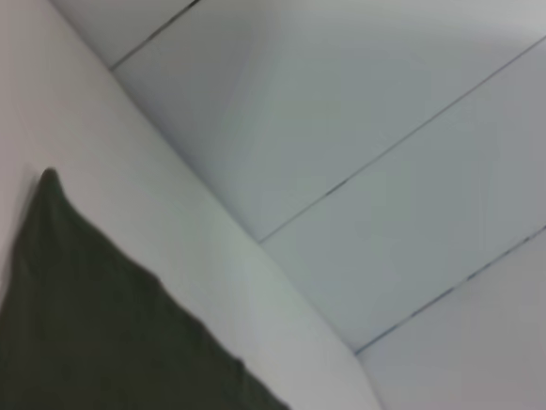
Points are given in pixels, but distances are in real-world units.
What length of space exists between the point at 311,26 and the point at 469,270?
1.849 ft

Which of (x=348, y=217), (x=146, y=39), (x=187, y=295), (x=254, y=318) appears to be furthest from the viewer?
(x=348, y=217)

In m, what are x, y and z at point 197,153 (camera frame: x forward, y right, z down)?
(0.921, -0.121, -0.082)

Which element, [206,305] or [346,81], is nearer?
[206,305]

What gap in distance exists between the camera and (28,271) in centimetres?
34.7

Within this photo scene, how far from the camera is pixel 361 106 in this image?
92.5 centimetres

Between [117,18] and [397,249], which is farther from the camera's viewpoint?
[397,249]

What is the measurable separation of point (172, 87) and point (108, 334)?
1.827 feet

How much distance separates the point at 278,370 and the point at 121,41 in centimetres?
51.1

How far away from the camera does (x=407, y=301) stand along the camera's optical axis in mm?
1115

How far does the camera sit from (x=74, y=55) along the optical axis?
74.7 centimetres

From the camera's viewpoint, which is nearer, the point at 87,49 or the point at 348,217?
the point at 87,49

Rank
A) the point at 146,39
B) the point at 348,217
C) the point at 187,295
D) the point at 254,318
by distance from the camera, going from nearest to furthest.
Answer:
1. the point at 187,295
2. the point at 254,318
3. the point at 146,39
4. the point at 348,217

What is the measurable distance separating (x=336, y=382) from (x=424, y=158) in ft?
1.317

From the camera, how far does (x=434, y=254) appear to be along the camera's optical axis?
1.076 meters

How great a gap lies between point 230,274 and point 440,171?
458 millimetres

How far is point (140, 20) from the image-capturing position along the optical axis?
82.4cm

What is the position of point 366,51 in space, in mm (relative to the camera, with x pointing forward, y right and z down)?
(889, 144, -237)

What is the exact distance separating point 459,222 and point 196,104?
0.523m

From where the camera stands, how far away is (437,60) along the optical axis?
2.998 ft

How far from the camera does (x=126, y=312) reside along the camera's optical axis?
1.385 feet

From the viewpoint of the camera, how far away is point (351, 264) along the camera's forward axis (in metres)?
1.056

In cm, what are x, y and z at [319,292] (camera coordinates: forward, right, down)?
(107.2, 8.6, 16.5)
